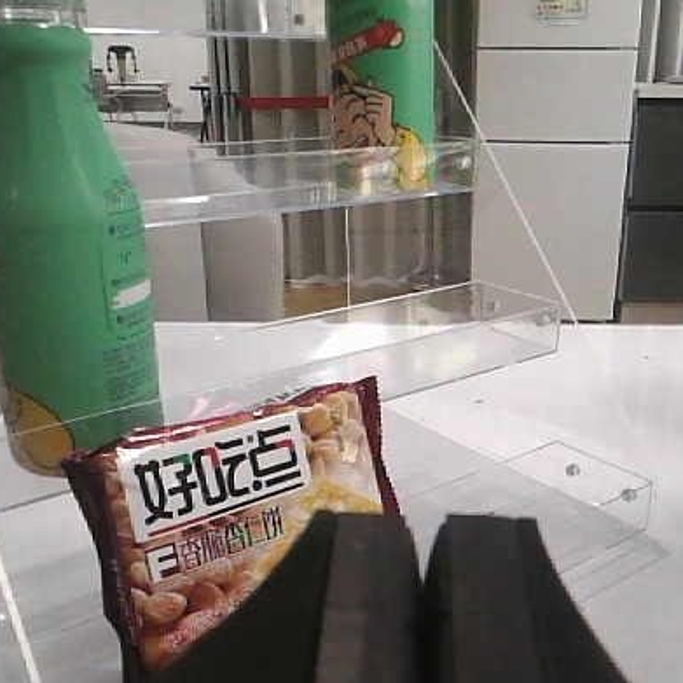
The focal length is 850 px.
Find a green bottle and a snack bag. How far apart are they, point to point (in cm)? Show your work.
Green bottle: pixel (60, 245), depth ≈ 33.6 cm
Snack bag: pixel (241, 514), depth ≈ 36.0 cm
Offset across the image ≈ 12.7 cm
Depth offset = 36.0 − 33.6 = 2.4 cm
Total distance = √(offset across the image² + depth offset²) = √(12.7² + 2.4²) = 12.9 cm
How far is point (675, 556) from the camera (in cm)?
49.9
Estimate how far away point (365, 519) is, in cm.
11.2
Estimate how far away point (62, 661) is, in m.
0.41
